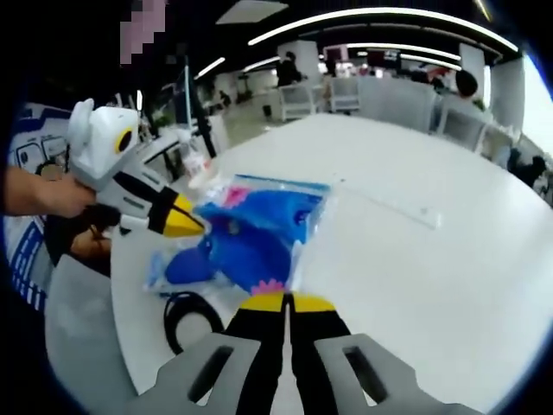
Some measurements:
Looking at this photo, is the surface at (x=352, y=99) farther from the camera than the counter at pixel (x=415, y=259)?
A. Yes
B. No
A
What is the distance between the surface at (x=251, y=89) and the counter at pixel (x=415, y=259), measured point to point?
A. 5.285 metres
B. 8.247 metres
A
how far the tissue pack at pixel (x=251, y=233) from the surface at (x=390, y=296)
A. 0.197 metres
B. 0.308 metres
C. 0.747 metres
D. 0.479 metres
A
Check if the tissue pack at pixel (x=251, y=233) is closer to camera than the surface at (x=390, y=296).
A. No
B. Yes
B
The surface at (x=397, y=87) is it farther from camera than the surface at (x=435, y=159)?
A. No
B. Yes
B
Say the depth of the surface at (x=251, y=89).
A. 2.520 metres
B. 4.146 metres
B
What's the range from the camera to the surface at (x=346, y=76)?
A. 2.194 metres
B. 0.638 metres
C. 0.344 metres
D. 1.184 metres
A
